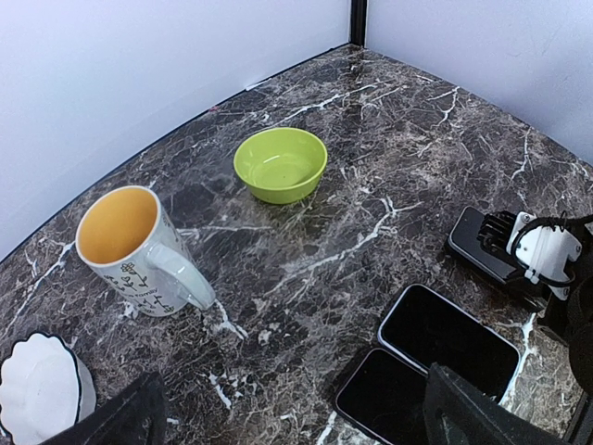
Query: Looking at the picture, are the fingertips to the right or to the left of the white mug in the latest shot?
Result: right
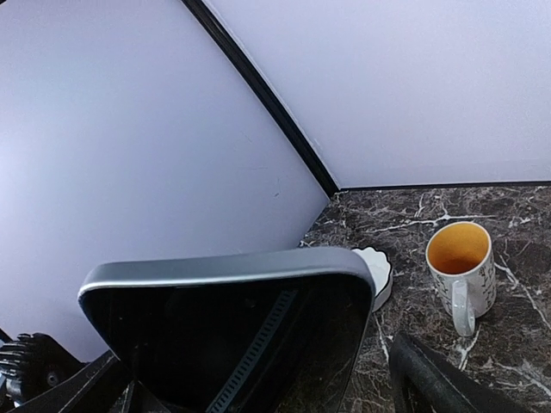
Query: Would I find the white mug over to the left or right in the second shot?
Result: right
